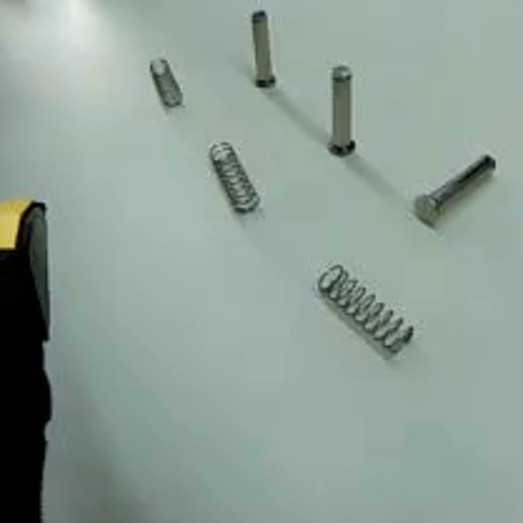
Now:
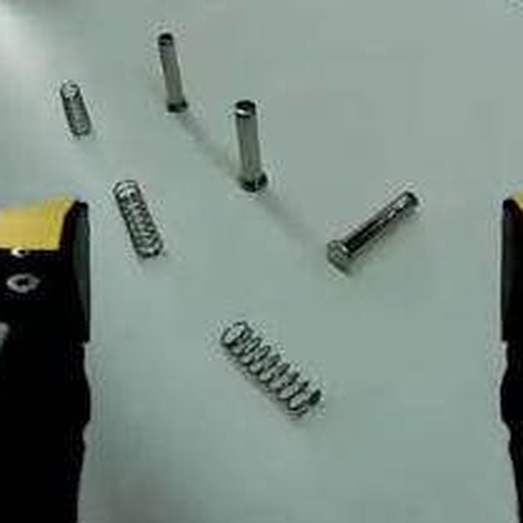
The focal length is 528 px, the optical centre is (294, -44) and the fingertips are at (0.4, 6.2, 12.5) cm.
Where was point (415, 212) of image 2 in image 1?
[493, 175]
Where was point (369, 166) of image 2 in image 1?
[446, 138]
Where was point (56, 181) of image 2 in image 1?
[147, 148]
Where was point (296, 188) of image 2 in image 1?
[381, 155]
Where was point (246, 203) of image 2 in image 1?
[336, 166]
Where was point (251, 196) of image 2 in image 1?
[340, 160]
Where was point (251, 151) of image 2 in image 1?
[343, 117]
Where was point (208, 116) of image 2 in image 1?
[294, 91]
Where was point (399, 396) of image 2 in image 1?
[484, 336]
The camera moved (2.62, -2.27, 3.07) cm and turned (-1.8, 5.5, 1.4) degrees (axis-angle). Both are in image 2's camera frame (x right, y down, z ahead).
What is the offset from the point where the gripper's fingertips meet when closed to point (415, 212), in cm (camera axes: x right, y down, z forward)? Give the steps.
Same point in image 1: (493, 175)
Lens distortion: significant, but it mostly cancels in the depth
With the camera's turn undone = (493, 175) rotated by (1.8, -5.5, -1.4) degrees = (440, 145)
Shift in y = 145 − 212 = -67 px
Pixels from centre = 145 − (-44) = 189 px
Depth = (focal length × move down − pixels from centre × move ahead) ÷ shift = (528 × (-2.27) − 189 × 3.07) ÷ (-67) = (-1198.56 − 580.23) ÷ (-67) = -1778.79 ÷ (-67) = 26.5 cm
Right of the camera ≈ 6.8 cm
Down from the camera ≈ 14.2 cm
From the fingertips = (right, down, depth) − fingertips = (6.8, 14.2, 26.5) − (0.4, 6.2, 12.5) = (6.4, 8.0, 14.0) cm
Between the fingers? no
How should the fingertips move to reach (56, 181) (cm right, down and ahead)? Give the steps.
Same point in image 1: (147, 148)
Lens distortion: too large to triangulate
Estimated depth ≈ 28.4 cm
Right of the camera ≈ -14.9 cm
Down from the camera ≈ 14.0 cm
From the fingertips = (right, down, depth) − fingertips = (-14.9, 14.0, 28.4) − (0.4, 6.2, 12.5) = (-15.3, 7.8, 15.9) cm
Between the fingers? no
